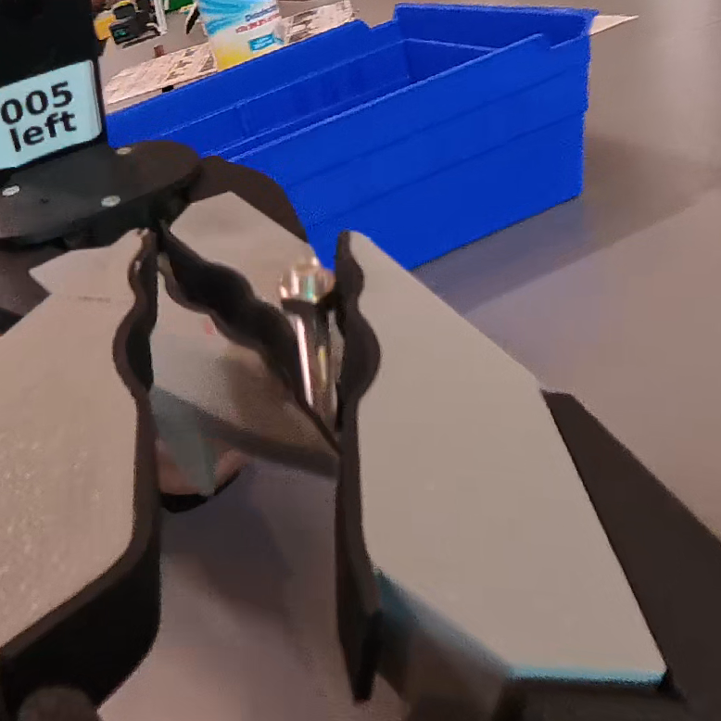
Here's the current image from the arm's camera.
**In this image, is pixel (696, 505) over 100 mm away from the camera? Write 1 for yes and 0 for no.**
1

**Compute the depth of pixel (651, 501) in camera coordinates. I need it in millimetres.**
86 mm

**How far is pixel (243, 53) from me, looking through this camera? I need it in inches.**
29.7 in

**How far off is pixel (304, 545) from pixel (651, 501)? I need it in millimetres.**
203 mm

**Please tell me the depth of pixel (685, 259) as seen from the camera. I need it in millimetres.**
376 mm

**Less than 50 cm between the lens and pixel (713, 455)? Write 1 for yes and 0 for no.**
1

